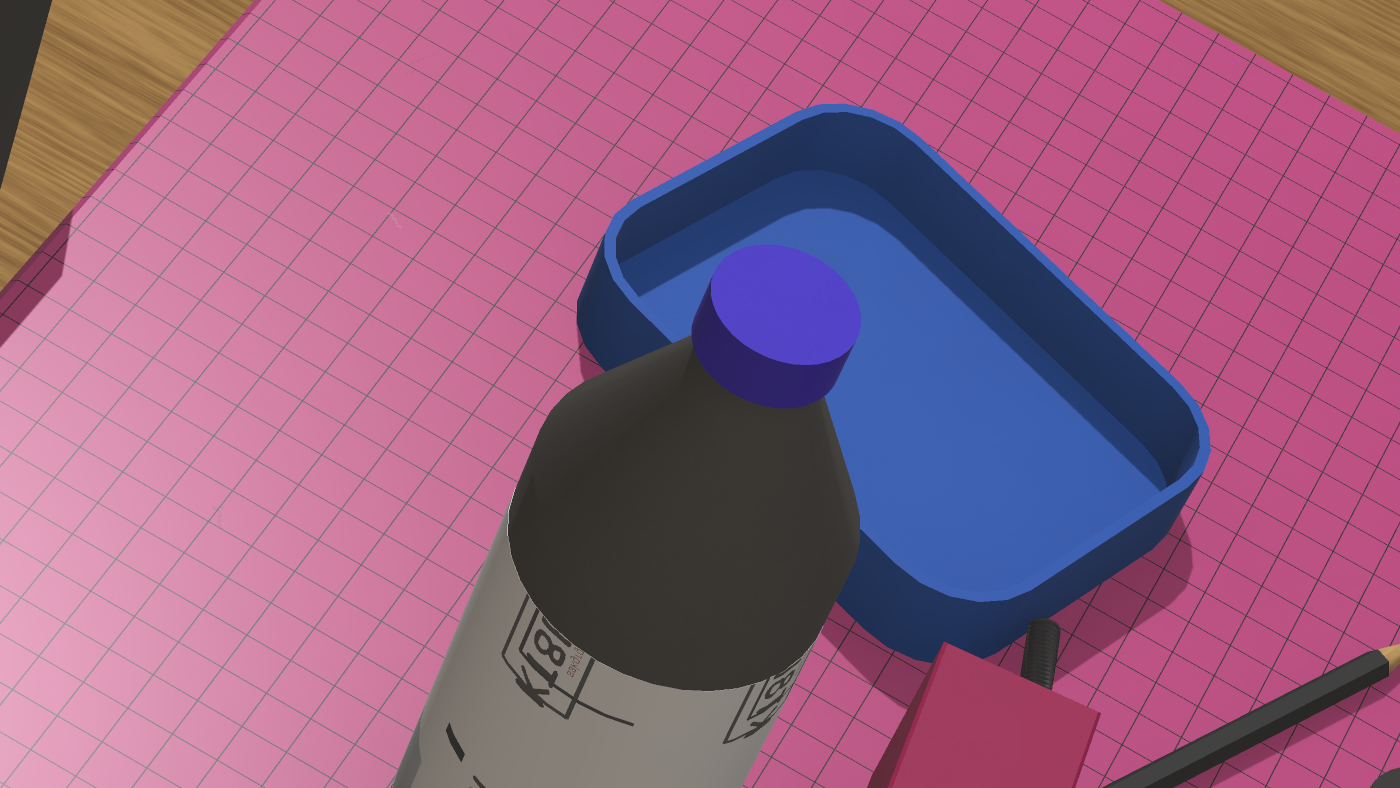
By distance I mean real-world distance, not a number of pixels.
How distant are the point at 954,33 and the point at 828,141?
77 mm

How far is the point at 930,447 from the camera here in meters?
1.183

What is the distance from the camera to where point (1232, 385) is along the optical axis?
4.041 ft

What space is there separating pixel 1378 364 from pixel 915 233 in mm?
126

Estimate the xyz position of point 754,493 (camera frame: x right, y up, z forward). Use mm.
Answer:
(10, -19, 941)

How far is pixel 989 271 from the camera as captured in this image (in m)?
1.218

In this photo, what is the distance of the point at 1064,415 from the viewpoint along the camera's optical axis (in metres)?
1.203

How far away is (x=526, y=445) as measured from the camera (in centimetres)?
115.0

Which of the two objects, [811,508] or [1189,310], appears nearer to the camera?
[811,508]

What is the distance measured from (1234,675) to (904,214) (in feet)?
0.492

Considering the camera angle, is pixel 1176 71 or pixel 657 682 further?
pixel 1176 71

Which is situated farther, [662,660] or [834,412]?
[834,412]

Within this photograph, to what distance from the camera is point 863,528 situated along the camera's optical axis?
3.708 feet

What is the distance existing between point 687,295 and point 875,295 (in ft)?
0.164

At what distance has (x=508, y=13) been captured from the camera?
4.075 feet

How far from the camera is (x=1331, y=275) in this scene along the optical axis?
1.268m

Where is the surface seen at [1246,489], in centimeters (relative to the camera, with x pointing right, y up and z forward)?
(13.5, -2.4, 120.9)

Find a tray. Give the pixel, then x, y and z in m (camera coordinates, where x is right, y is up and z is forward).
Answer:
(941,379), at (0.059, 0.004, 1.199)
